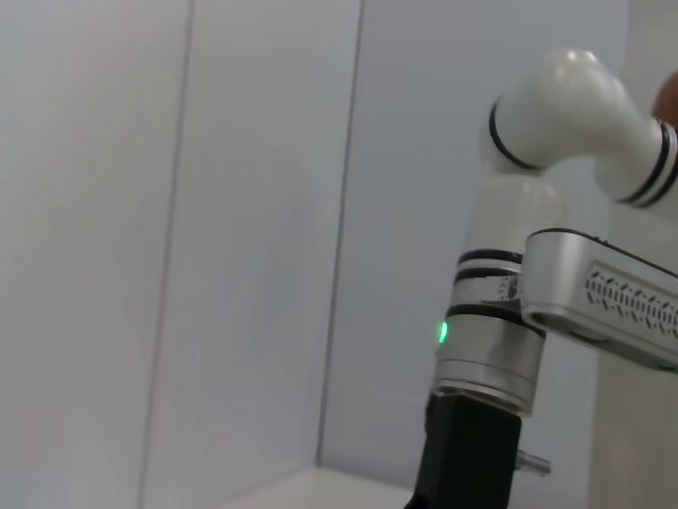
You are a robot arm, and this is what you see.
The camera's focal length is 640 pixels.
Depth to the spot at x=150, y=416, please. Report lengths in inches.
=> 25.1
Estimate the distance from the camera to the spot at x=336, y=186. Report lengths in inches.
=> 37.5
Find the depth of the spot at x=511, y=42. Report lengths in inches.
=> 36.3
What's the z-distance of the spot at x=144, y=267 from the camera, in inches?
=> 24.2
